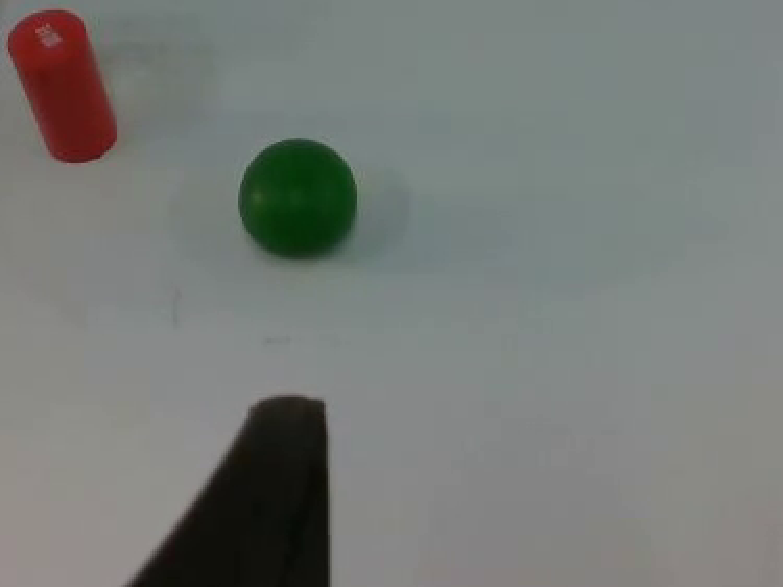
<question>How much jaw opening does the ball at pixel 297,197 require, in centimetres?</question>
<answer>~4.3 cm.</answer>
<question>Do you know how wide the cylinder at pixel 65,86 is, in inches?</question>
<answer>~1.1 in.</answer>
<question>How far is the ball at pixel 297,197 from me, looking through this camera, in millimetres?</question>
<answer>~455 mm.</answer>
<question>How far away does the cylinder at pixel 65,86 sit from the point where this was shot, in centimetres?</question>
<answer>~47.7 cm.</answer>
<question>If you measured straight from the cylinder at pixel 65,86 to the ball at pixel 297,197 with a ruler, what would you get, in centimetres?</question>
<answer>~9.9 cm.</answer>
